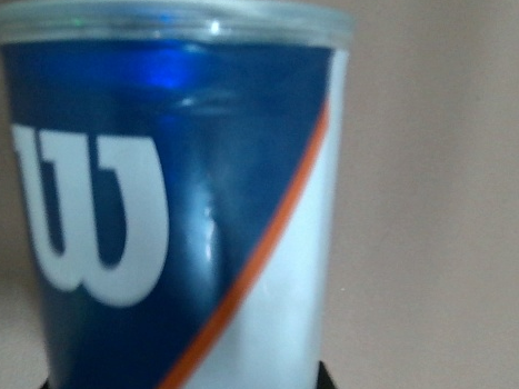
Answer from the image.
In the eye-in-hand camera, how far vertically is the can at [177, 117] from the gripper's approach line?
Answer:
Up: 8.8 cm.
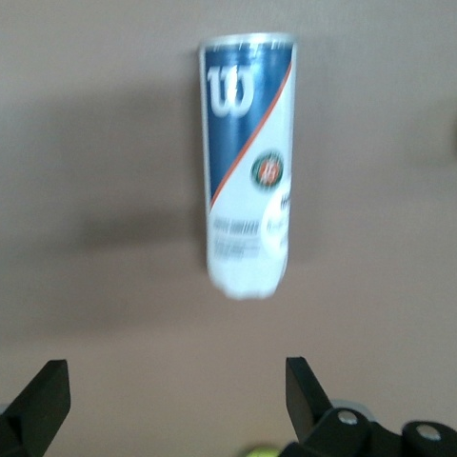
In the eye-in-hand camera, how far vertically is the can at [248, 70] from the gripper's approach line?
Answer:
Up: 15.9 cm.
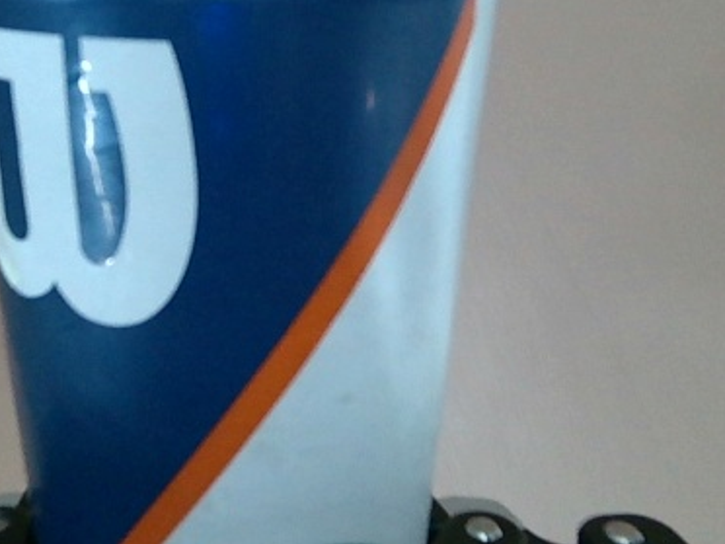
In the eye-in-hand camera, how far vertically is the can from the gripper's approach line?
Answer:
Up: 8.7 cm.
